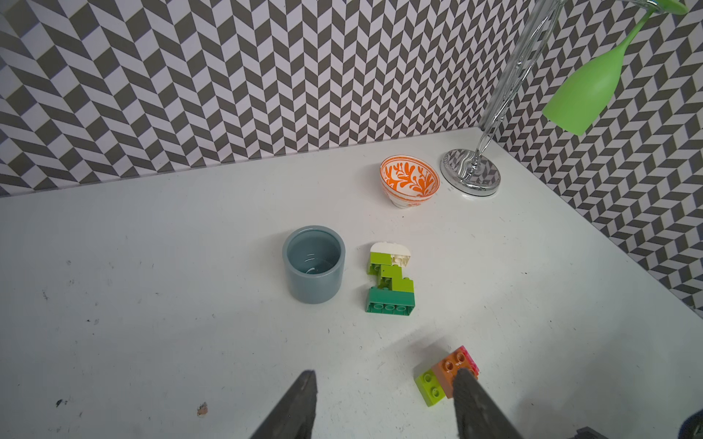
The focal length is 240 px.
[request] Suppose a tracker confused the two and placed the grey-blue cup at the orange lego brick near (x=460, y=360)'s location. In the image, is its error toward the left or right?
[reply] Right
[request] To swap the places of the grey-blue cup and the orange lego brick near (x=460, y=360), which way in the image must the grey-blue cup move, left or right?
[reply] Right
